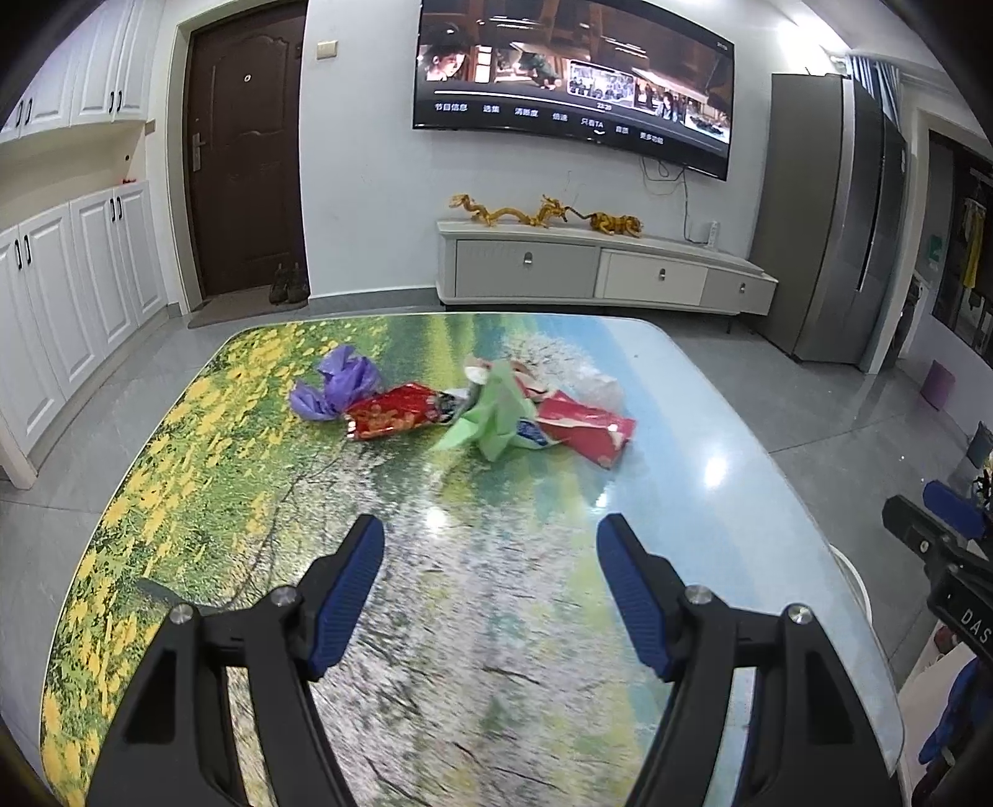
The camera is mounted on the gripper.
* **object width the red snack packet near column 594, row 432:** 3 centimeters
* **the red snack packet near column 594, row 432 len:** 7 centimeters
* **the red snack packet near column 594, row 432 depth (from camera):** 26 centimeters
